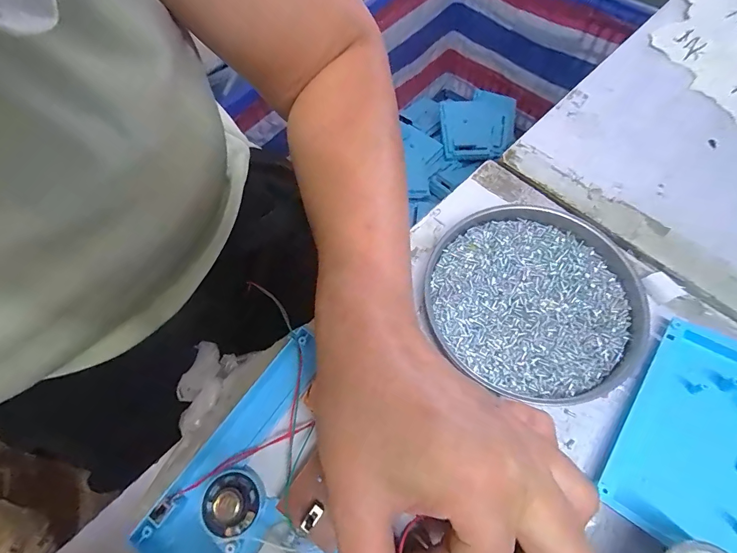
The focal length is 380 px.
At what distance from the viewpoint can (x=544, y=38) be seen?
920mm

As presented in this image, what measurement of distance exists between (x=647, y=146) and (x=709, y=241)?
0.302 ft

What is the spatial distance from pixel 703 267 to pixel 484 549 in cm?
25.9

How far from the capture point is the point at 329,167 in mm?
221

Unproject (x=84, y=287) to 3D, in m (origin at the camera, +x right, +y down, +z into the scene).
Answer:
(-0.147, 0.006, 0.197)

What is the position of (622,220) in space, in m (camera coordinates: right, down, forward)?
(0.191, -0.042, 0.285)

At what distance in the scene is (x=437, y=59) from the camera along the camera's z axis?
1.185 m

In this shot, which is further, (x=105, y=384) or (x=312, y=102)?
(x=105, y=384)

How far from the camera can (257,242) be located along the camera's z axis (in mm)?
350

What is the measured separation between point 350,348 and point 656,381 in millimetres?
210

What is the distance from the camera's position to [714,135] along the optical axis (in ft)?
1.040

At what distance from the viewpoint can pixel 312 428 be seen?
0.209 metres

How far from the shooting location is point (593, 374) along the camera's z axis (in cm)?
23.6

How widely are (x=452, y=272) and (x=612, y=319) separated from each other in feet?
0.352

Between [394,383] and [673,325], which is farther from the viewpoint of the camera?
[673,325]

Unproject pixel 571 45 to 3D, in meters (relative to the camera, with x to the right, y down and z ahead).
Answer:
(0.471, -0.537, 0.884)

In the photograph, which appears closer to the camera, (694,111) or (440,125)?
(694,111)

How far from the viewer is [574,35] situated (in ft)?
2.830

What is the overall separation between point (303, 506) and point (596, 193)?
298 millimetres

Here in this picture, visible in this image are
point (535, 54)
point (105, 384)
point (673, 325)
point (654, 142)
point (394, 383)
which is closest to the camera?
point (394, 383)

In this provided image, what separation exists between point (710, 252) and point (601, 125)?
0.435ft

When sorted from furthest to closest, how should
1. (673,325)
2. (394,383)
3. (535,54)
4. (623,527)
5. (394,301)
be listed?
1. (535,54)
2. (673,325)
3. (623,527)
4. (394,301)
5. (394,383)

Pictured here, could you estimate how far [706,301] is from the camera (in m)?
0.259
